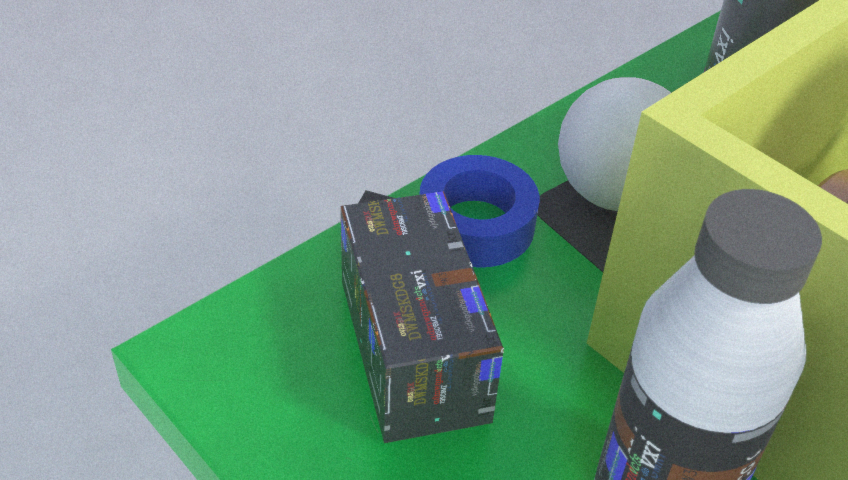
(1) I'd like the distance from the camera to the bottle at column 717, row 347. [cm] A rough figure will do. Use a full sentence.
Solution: The depth of the bottle at column 717, row 347 is 28 cm.
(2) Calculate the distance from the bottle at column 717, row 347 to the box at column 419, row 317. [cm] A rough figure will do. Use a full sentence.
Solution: The bottle at column 717, row 347 and the box at column 419, row 317 sit about 12 cm from each other.
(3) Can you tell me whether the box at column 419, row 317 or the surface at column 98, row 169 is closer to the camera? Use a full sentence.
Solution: Between the box at column 419, row 317 and the surface at column 98, row 169, the one more in the foreground is the box at column 419, row 317.
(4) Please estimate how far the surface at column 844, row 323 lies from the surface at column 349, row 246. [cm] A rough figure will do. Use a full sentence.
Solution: The distance of the surface at column 844, row 323 from the surface at column 349, row 246 is about 18 cm.
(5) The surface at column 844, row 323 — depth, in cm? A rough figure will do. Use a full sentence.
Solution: The distance between the lens and the surface at column 844, row 323 is 32 cm.
